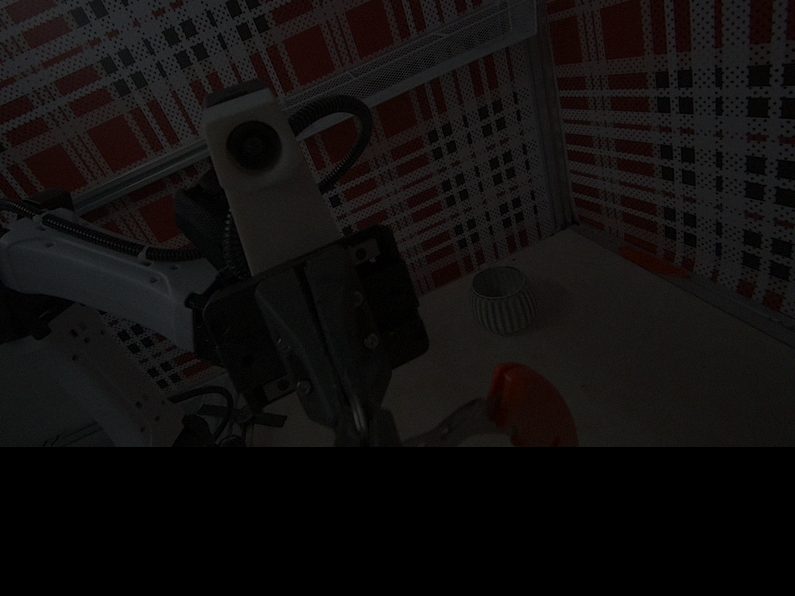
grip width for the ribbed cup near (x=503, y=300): 9.8 cm
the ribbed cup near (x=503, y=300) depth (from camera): 53.5 cm
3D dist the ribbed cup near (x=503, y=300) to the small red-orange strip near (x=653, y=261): 29.6 cm
